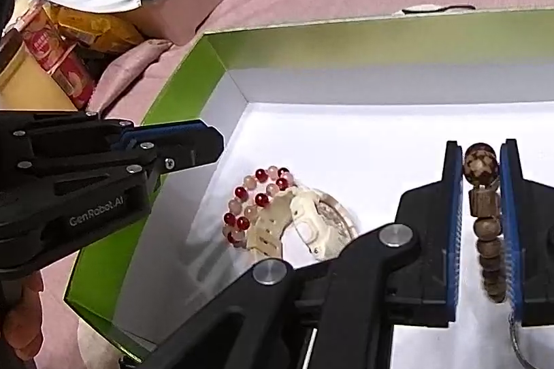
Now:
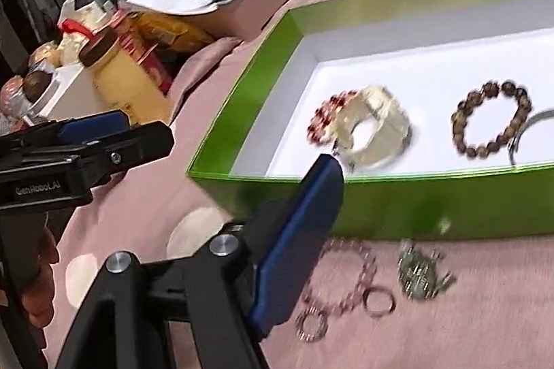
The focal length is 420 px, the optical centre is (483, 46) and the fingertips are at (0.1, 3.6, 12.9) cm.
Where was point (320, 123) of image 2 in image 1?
[240, 215]
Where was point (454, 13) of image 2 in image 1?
[450, 64]
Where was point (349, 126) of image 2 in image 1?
[276, 231]
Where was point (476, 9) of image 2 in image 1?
[482, 63]
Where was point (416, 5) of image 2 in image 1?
[392, 45]
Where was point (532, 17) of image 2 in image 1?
out of view
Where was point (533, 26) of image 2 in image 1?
out of view
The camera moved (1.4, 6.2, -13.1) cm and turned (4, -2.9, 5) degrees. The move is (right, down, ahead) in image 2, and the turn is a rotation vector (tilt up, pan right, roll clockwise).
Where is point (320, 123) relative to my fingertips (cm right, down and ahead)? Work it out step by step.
Same point in image 1: (240, 215)
Lens distortion: too large to triangulate
Depth by eye: about 33.3 cm
Right of the camera: about -13.8 cm
Down from the camera: about 6.5 cm
From the fingertips = (right, down, depth) - fingertips = (-13.8, 6.5, 33.3) - (0.1, 3.6, 12.9) = (-13.9, 2.9, 20.4) cm
Would closing now pinch that exact spot? no
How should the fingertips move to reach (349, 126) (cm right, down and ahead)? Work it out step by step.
Same point in image 1: (276, 231)
Lens distortion: too large to triangulate
Depth by eye: about 32.8 cm
Right of the camera: about -11.0 cm
Down from the camera: about 6.6 cm
From the fingertips = (right, down, depth) - fingertips = (-11.0, 6.6, 32.8) - (0.1, 3.6, 12.9) = (-11.1, 3.0, 19.9) cm
Would closing now pinch that exact spot? no
